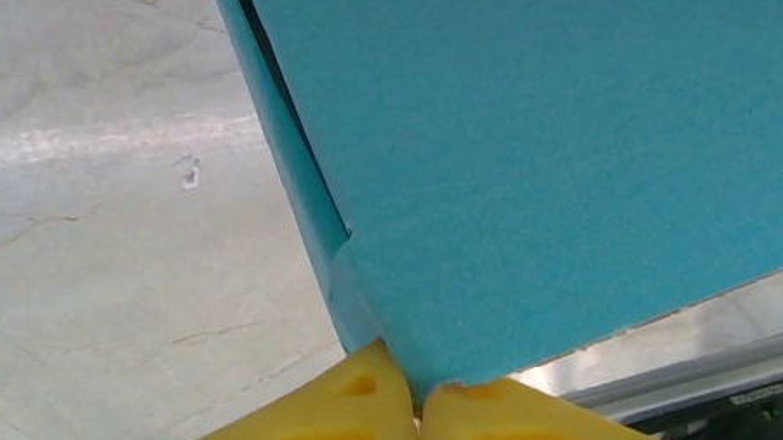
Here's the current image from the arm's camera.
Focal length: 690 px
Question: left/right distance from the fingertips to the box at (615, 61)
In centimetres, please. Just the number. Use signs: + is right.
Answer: +3.5

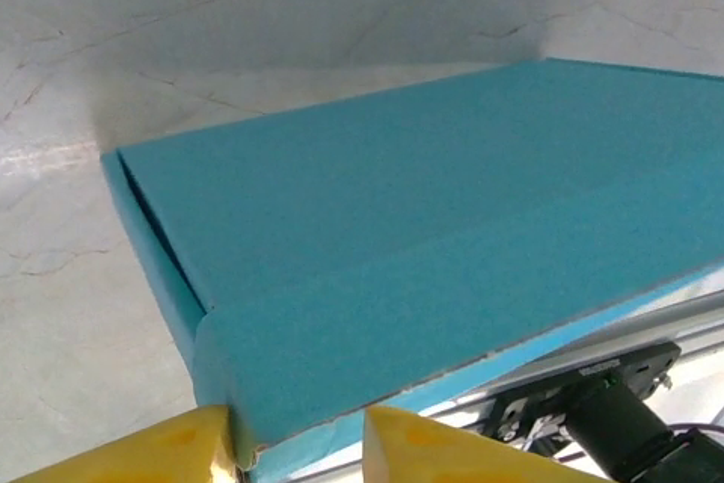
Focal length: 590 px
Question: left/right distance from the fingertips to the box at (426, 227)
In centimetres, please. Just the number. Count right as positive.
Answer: +2.8

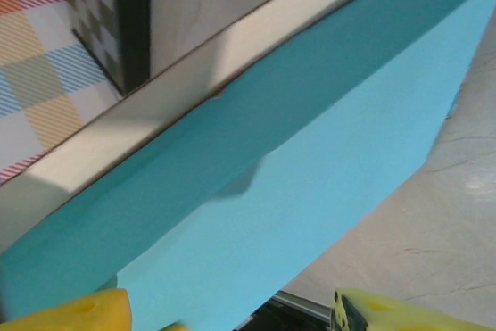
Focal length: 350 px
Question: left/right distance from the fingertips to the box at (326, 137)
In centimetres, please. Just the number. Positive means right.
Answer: +3.3

